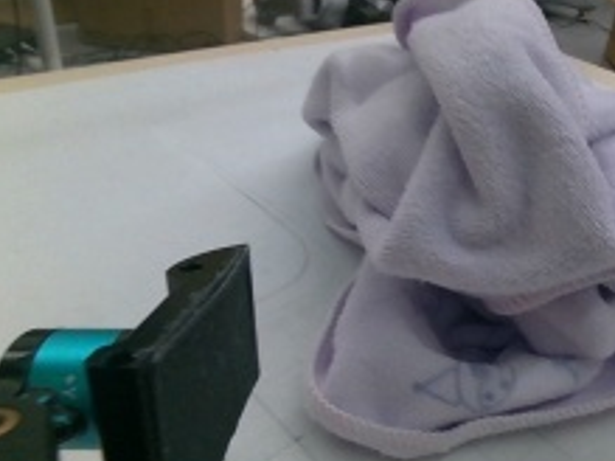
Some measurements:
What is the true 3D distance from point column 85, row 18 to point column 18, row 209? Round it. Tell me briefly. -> About 224 centimeters.
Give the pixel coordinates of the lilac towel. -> column 512, row 200
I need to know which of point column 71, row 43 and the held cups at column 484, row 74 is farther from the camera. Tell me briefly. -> The camera can't see the held cups from here.
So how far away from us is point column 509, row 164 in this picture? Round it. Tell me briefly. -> 14 centimeters.
